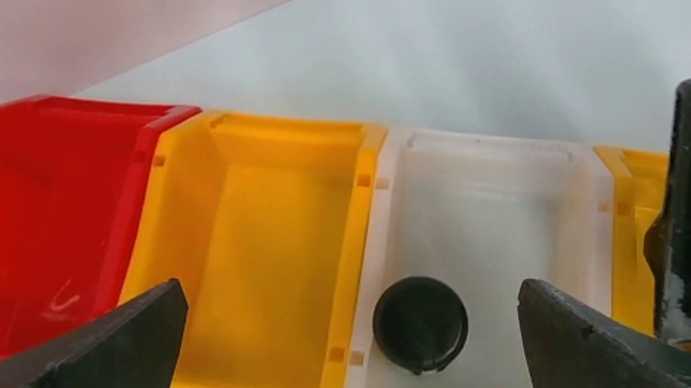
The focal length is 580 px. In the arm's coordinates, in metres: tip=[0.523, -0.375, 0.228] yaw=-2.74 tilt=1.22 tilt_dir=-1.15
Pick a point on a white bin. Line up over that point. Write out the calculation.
White bin: pixel (480, 214)
Spot straight below the gripper: (374, 356)
Offset right in the image ≈ 0.064 m
Offset up in the image ≈ 0.094 m
Image right, in the arm's axes = (cos(yaw), sin(yaw)) = (cos(-2.74), sin(-2.74)) = (-0.920, -0.391)
Image up, in the arm's axes = (-sin(yaw), cos(yaw)) = (0.391, -0.920)
Move = offset right × image right + offset up × image up = 0.064 × (-0.920, -0.391) + 0.094 × (0.391, -0.920) = (-0.022, -0.112) m
Goal = tip + move = (0.523, -0.375) + (-0.022, -0.112) = (0.501, -0.487) m
Length of the move = √((-0.022)² + (-0.112)²) = 0.114 m
Already lined up (within 0.02 m)? 0.114 ≥ 0.02, so no
